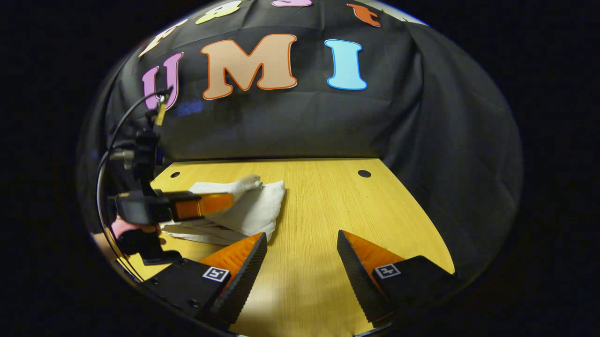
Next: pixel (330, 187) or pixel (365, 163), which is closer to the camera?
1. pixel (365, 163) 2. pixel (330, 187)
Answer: 2
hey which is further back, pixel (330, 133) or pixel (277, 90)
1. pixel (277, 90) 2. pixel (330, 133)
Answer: 2
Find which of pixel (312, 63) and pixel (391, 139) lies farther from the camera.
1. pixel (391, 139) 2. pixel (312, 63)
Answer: 1
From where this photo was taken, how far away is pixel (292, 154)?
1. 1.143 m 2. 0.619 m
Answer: 2
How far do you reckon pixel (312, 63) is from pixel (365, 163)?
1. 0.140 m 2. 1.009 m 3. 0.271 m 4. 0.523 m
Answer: 4
